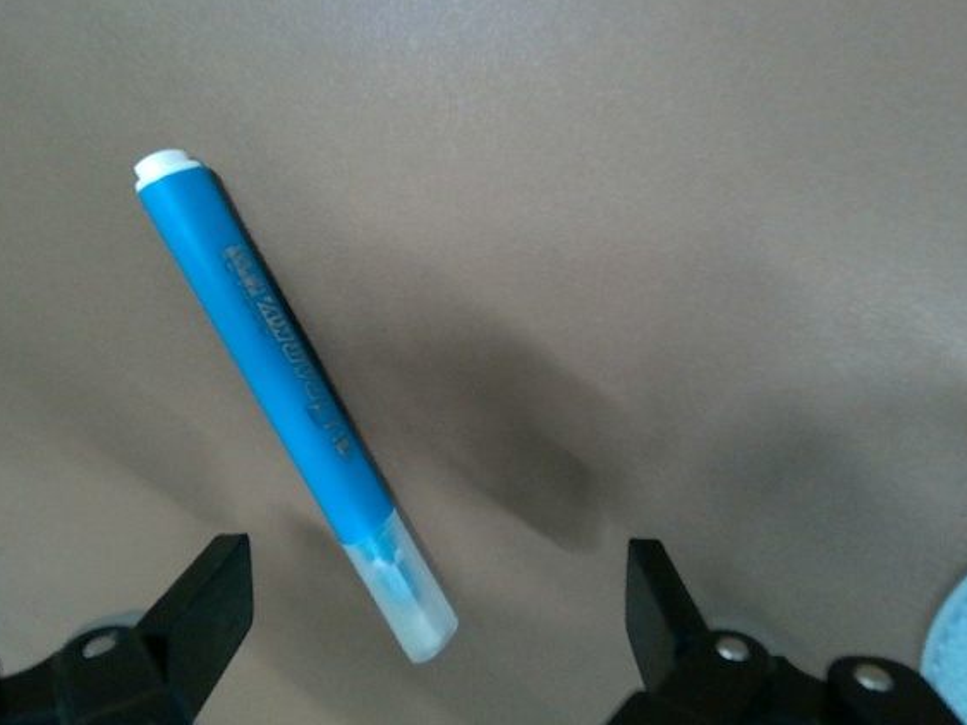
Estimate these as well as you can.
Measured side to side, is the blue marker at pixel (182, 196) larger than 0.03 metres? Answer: no
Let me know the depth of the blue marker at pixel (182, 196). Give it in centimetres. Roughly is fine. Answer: 14 centimetres from the camera.
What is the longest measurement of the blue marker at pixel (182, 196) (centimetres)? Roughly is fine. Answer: About 13 centimetres.
